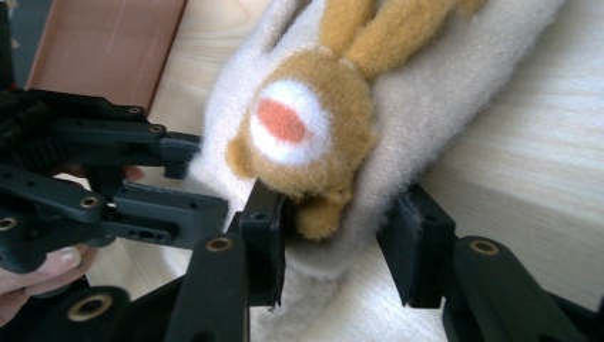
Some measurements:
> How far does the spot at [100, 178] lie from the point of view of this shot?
6.3 in
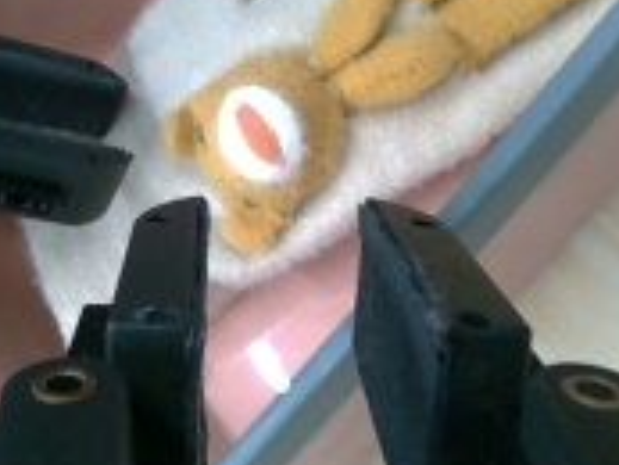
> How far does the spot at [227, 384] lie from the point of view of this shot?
9.3 in
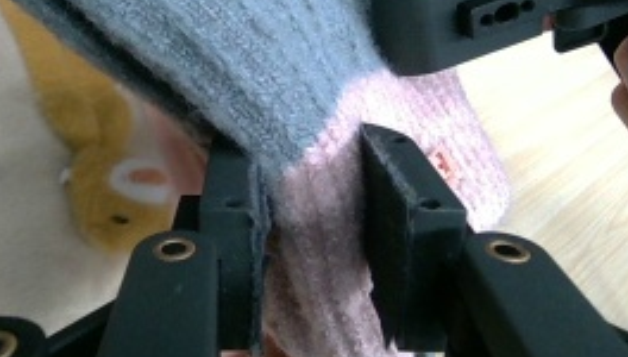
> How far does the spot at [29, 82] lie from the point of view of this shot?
7.5 in
